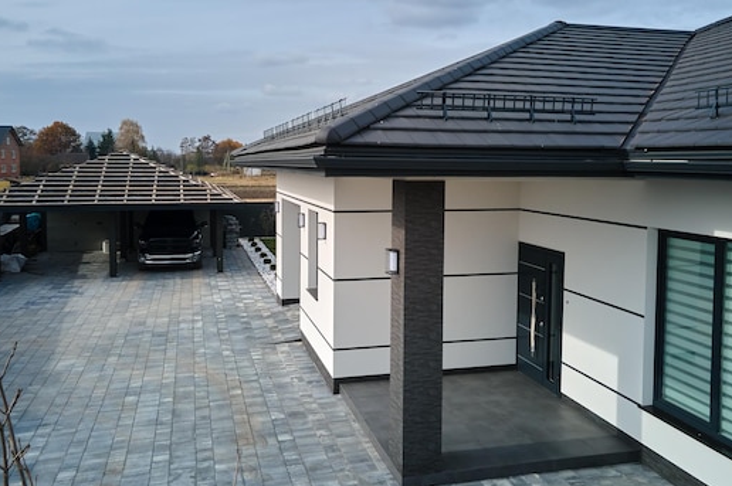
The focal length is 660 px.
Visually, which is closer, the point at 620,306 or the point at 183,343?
the point at 620,306

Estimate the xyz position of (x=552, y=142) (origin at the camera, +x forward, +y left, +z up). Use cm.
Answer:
(613, -172, 93)

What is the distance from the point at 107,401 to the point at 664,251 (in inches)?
275

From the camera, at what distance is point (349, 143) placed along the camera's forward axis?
5454 mm

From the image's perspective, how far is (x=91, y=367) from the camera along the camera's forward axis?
1022cm

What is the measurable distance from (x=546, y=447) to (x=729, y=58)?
16.1 ft

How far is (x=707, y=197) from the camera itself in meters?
5.93

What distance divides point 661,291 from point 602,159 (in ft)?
4.99

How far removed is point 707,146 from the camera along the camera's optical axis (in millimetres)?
5369

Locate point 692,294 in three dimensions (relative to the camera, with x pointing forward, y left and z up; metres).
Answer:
(6.29, -3.07, -0.48)

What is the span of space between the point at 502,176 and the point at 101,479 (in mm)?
4821

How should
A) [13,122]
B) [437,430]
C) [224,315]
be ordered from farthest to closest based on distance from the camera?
[13,122] → [224,315] → [437,430]

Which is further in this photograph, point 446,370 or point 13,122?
point 13,122

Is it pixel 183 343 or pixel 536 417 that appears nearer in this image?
pixel 536 417

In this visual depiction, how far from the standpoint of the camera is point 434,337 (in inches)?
251

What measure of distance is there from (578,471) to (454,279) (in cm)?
319

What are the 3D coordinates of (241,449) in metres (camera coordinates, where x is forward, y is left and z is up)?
(7.17, 1.34, -2.24)

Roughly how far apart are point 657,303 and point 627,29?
5881 mm

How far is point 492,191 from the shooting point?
921 centimetres

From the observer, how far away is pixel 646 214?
6.69m

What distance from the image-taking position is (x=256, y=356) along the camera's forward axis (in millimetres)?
10799

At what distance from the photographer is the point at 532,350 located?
29.8ft

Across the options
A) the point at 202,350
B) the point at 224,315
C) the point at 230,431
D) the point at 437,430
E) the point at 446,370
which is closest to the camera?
the point at 437,430
